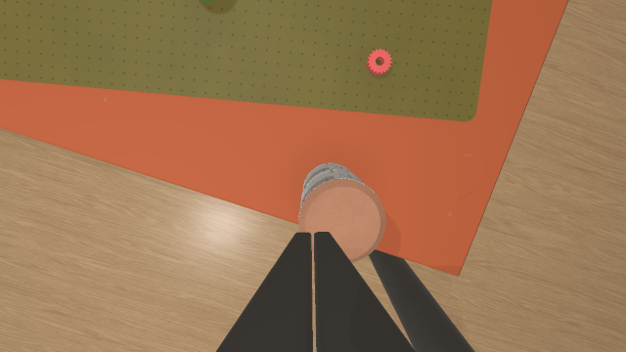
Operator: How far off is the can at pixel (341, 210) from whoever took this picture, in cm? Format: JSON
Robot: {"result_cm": 20.3}
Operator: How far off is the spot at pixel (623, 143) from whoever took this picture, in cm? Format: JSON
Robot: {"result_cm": 113.2}
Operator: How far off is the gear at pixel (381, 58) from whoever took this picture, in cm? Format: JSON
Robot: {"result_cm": 31.4}
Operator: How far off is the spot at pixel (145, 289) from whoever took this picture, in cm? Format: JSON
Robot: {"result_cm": 117.8}
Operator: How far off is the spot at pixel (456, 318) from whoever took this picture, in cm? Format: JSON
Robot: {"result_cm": 119.8}
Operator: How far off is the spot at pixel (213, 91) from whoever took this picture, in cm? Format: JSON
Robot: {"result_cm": 32.5}
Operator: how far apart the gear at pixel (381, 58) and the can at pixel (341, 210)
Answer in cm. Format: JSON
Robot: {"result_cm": 17.6}
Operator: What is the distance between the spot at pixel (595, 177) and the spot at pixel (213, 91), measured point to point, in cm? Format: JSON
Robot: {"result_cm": 132.5}
